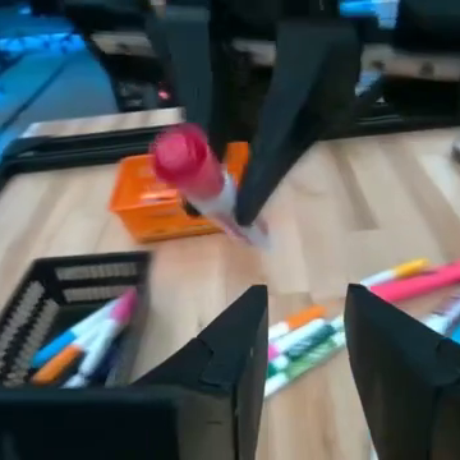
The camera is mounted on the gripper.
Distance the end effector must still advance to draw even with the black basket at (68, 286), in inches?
9.6 in
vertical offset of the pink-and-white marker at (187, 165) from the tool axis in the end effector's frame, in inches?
Up 1.4 in
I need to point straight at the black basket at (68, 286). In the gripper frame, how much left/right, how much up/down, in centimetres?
Left 19.8 cm, down 12.0 cm
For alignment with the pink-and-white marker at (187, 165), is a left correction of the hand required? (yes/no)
Yes
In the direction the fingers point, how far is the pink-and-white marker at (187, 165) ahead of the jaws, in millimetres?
16 mm
